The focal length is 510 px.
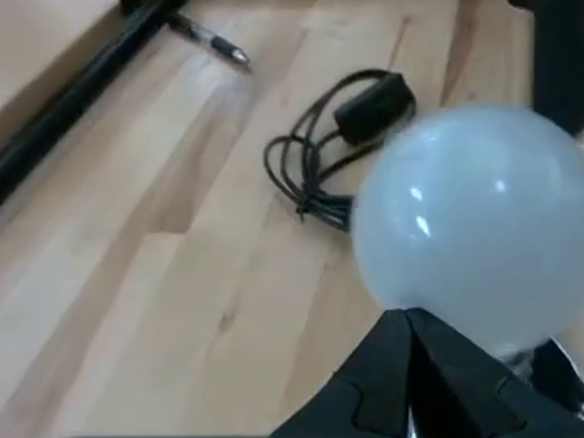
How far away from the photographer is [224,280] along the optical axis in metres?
0.285

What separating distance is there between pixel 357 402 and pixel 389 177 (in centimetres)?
6.5

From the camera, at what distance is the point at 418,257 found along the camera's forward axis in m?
0.108

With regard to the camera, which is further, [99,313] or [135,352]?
[99,313]

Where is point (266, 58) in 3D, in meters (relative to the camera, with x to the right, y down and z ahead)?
(-0.019, -0.137, 0.447)

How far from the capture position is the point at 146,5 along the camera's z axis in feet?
1.759

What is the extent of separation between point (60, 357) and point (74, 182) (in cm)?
14.6

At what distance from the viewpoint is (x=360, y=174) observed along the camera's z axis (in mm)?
322

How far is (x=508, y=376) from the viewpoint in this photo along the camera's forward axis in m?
0.069

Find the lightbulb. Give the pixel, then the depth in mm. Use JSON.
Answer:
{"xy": [484, 224], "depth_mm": 104}

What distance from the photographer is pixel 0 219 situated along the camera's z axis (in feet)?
1.204

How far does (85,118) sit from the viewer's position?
0.437 meters

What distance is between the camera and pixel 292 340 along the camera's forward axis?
0.818ft

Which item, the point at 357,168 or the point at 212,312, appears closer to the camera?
the point at 212,312

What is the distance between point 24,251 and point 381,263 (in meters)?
0.292

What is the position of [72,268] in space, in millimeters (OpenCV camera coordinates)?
(-128, 30, 319)

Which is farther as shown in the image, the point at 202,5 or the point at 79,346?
the point at 202,5

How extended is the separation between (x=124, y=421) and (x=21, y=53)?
42.8cm
